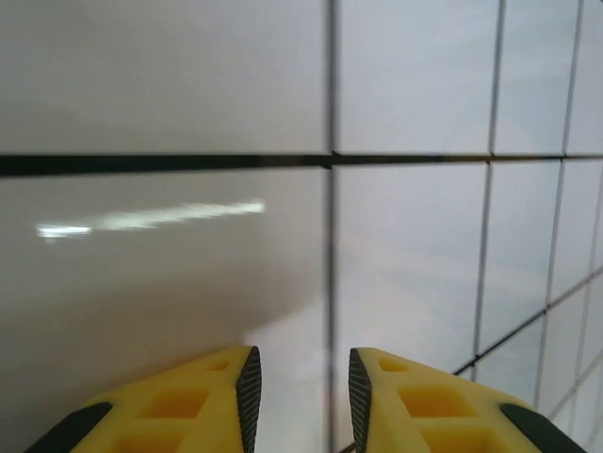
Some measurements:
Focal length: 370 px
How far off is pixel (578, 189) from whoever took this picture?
Approx. 10.1 in.
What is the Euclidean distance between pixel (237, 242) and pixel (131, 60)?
Approx. 1.7 in.
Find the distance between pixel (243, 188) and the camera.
Approx. 3.5 in.
